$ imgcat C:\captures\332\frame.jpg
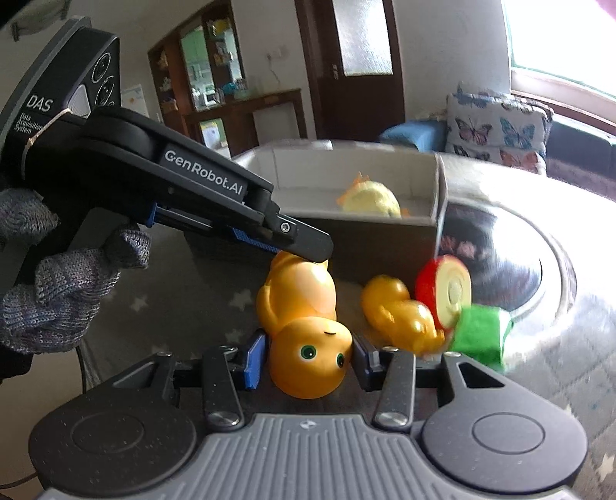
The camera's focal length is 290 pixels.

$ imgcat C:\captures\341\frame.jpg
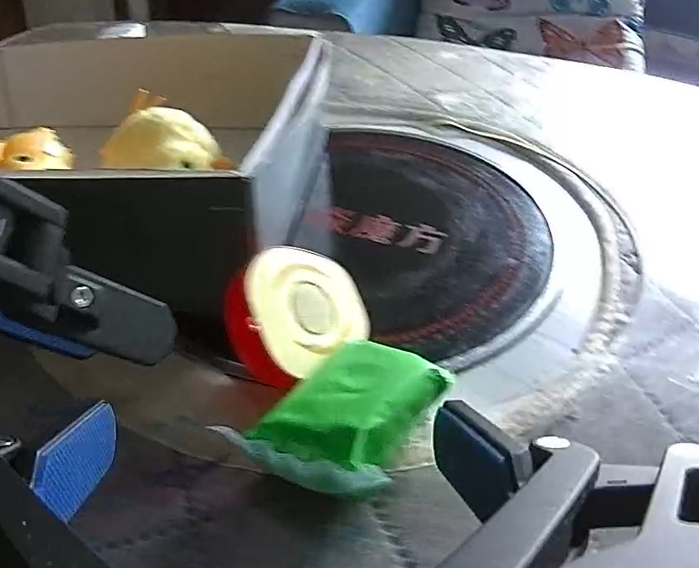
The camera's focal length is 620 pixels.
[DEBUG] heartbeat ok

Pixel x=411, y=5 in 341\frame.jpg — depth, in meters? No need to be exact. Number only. 1.55
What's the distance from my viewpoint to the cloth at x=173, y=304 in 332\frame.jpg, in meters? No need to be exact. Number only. 0.28
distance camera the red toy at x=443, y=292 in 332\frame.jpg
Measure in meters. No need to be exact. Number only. 0.20
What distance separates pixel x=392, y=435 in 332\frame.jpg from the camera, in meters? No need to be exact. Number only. 0.05
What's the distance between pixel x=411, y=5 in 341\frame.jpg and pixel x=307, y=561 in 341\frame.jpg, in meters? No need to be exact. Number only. 1.62
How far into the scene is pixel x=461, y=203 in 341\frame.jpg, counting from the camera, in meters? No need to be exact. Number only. 0.35
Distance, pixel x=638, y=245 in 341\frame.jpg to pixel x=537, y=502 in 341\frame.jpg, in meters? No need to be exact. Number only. 0.27
